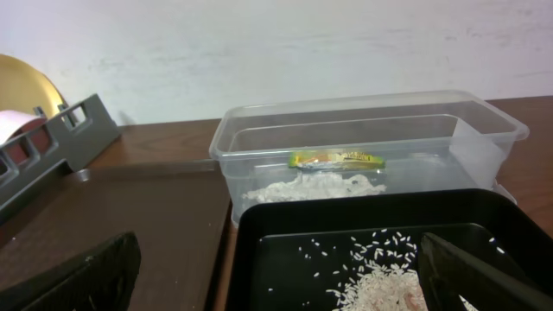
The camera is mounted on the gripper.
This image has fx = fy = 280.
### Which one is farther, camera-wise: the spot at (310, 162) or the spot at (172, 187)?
spot at (172, 187)

